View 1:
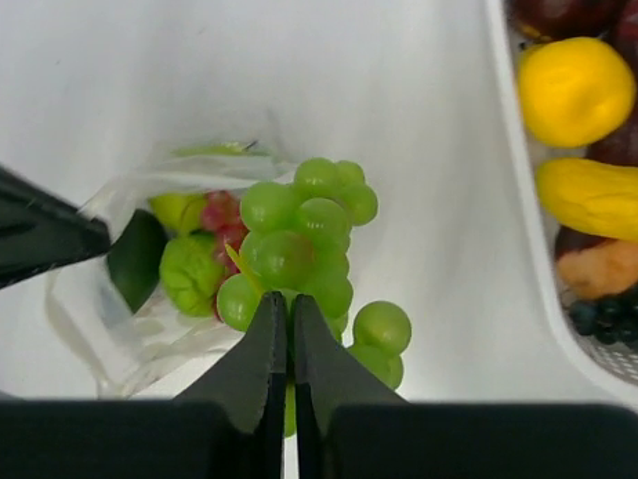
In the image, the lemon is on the right.
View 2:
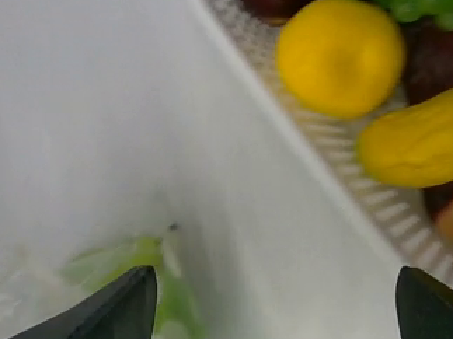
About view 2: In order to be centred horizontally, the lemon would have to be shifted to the left.
